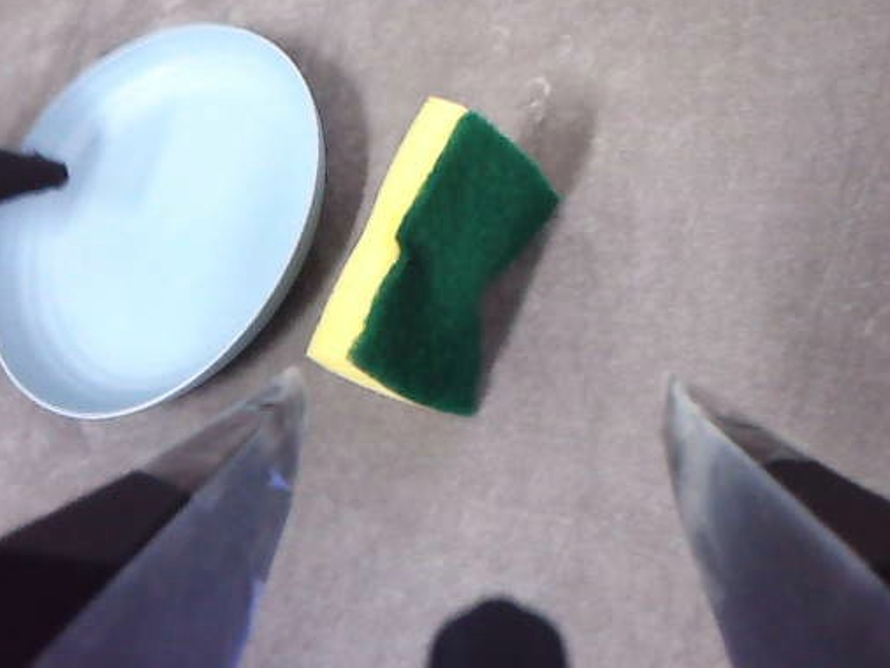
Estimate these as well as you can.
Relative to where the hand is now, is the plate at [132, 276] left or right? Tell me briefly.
Confirmed: left.

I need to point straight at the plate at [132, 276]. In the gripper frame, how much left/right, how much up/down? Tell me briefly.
The gripper should go 17.7 centimetres left and 8.9 centimetres down.

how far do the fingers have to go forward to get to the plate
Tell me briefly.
Looks like 25.4 centimetres.

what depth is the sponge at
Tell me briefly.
Estimated at 28.2 centimetres.

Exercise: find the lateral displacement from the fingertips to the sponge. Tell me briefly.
Roughly 0.8 centimetres left.

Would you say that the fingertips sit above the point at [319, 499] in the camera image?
Yes.

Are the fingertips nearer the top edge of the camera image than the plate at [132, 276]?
No.

